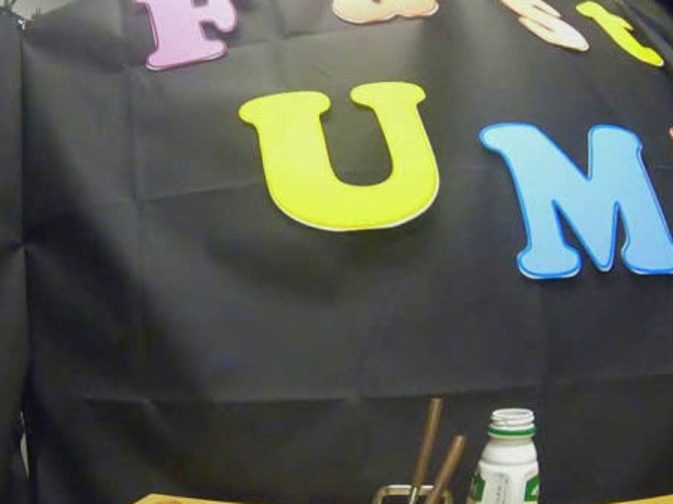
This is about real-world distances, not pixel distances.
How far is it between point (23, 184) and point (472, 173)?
0.844 meters

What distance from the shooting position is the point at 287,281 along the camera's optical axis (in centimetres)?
75.8

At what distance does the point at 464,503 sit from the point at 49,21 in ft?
4.745

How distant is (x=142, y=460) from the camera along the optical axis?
679 millimetres

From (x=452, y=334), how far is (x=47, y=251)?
2.381 ft

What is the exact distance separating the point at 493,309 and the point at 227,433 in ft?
1.543

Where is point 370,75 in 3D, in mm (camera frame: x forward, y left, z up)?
(868, -101, 375)

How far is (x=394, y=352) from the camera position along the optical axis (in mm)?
716

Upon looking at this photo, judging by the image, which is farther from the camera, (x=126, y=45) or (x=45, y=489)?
(x=126, y=45)

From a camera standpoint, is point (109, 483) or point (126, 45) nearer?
point (109, 483)

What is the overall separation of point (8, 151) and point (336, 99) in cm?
63.0

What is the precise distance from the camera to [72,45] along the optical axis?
0.952m

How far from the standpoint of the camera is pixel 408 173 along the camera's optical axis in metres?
0.800

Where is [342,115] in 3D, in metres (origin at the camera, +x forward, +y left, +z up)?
(0.842, -0.033, 0.272)

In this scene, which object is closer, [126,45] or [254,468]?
[254,468]

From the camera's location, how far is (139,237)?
0.794m

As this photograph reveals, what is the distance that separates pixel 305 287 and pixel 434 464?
361mm

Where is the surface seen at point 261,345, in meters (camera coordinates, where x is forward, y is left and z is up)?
(0.727, 0.113, -0.162)

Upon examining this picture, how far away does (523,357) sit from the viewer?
27.78 inches

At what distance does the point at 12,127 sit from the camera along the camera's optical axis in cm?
82.4

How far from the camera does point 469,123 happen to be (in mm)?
824
